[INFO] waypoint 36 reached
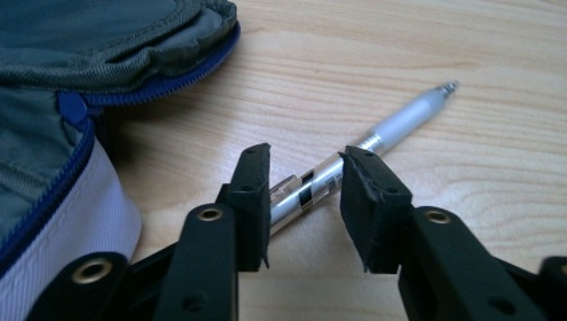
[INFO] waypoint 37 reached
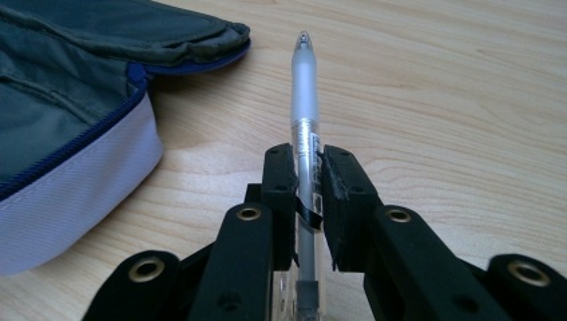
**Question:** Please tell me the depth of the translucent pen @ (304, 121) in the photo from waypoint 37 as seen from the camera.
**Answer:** 10.7 cm.

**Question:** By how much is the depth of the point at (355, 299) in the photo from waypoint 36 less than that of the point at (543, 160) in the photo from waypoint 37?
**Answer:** 7.1 cm.

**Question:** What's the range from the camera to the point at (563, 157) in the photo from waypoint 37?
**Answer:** 17.4 cm.

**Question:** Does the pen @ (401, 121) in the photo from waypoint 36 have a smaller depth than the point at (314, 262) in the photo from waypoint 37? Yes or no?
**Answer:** No.

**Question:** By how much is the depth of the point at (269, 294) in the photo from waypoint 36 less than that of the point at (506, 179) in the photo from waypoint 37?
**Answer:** 6.2 cm.

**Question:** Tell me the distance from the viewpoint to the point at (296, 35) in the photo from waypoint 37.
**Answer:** 23.5 cm.

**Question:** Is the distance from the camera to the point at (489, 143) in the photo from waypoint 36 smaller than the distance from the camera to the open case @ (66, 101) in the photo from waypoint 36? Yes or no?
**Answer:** No.

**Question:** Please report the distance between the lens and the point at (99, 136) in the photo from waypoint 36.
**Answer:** 10.3 cm.

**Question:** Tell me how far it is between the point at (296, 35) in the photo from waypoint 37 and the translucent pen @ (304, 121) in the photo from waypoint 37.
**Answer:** 15.4 cm.

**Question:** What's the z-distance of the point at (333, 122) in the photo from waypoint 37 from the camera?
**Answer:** 18.7 cm.

